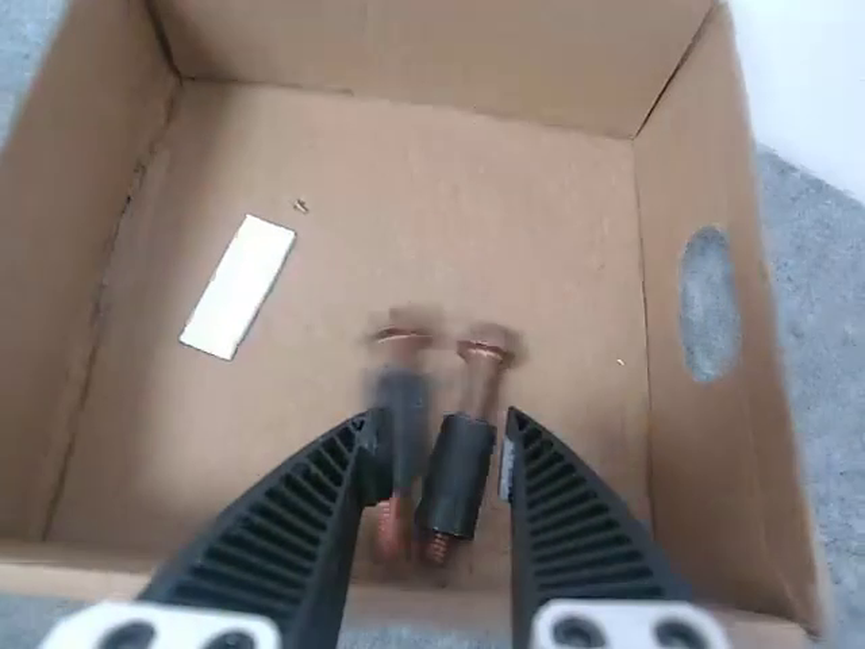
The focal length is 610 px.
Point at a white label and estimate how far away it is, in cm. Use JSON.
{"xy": [238, 285], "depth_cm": 20.7}
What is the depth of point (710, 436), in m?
0.177
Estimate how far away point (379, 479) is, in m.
0.117
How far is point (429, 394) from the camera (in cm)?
20.4
